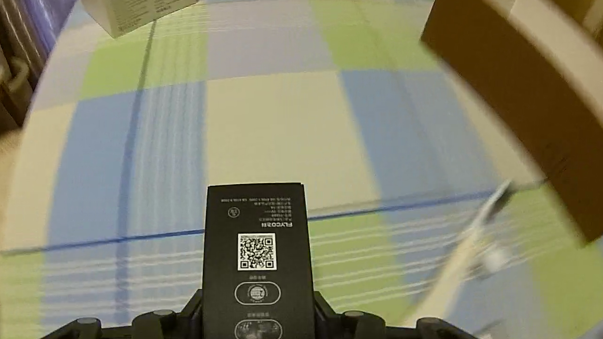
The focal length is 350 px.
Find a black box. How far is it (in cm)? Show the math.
Position in the image: (258, 270)
Edges: (203, 287), (312, 287)
Size in the image = 312 - 203 = 109 px
Actual size ≈ 3.5 cm
Depth = focal length * actual size / size in the image = 350 * 3.5 / 109 = 11.2 cm
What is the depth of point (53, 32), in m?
0.947
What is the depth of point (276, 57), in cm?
37.5
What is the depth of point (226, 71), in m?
0.363
